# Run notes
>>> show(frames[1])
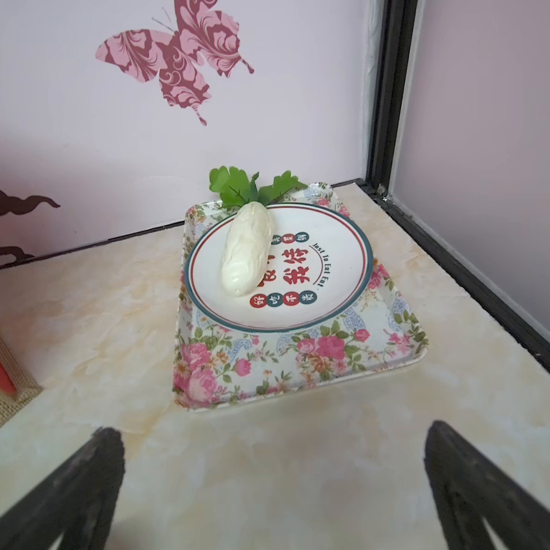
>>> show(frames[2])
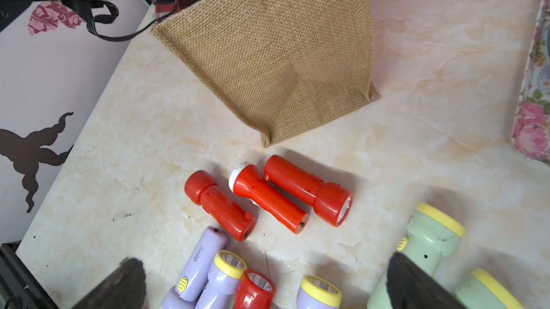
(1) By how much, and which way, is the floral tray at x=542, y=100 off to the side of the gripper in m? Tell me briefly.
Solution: Estimate: 0.32 m right.
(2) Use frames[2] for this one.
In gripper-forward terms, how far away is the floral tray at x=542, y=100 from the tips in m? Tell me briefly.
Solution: Approx. 0.21 m.
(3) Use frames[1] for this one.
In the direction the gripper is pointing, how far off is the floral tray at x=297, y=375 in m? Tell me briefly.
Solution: 0.14 m in the pointing direction.
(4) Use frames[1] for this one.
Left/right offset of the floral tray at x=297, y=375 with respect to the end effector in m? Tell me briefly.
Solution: About 0.02 m right, I think.
